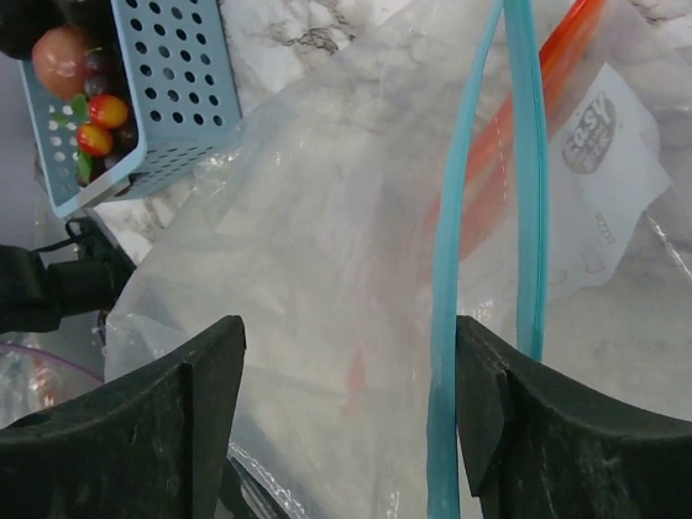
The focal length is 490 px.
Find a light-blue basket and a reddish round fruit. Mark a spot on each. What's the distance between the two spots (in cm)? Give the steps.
Light-blue basket: at (173, 45), depth ≈ 32.6 cm
Reddish round fruit: at (97, 142), depth ≈ 36.0 cm
Gap across the image ≈ 9.1 cm
Depth gap = 36.0 - 32.6 = 3.4 cm
Straight-line distance = sqrt(gap across the image^2 + depth gap^2) = sqrt(9.1^2 + 3.4^2) = 9.7 cm
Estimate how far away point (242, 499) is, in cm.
45.3
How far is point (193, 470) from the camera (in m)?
0.102
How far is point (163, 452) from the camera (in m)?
0.087
